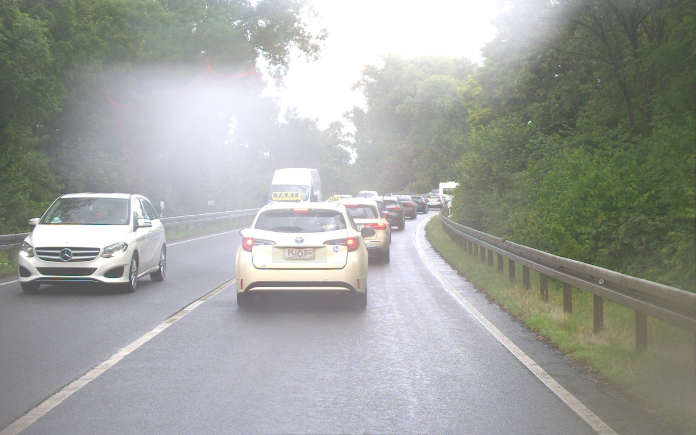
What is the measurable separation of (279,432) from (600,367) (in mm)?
3797

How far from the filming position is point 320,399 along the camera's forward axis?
9.35 m

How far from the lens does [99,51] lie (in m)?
39.7

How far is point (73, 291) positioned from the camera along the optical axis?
19333 mm

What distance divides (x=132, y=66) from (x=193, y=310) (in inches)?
1256

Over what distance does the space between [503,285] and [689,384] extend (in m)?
9.95

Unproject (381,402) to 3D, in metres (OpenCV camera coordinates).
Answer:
(0.27, 1.39, 9.17)

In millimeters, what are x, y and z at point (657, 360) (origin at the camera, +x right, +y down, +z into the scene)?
(2796, 1317, 11141)

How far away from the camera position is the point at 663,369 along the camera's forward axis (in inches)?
418

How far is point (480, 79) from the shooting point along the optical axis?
2048 inches

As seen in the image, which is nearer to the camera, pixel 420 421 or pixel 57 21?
pixel 420 421

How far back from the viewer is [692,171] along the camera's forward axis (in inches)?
797

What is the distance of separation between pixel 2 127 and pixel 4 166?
650 centimetres

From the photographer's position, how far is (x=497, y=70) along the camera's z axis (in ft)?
149

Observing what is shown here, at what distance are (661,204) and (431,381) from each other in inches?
441

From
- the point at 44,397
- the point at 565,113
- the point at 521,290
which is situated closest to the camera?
the point at 44,397

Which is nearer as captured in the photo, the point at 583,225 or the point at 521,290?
the point at 521,290

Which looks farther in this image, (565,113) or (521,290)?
(565,113)

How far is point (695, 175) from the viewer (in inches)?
838

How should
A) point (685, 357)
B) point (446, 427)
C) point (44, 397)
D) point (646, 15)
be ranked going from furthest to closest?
point (646, 15) > point (685, 357) > point (44, 397) > point (446, 427)

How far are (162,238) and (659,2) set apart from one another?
14954 mm

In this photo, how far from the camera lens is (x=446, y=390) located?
988cm

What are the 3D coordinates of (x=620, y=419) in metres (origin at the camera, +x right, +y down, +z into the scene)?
(1.92, 1.43, 8.65)
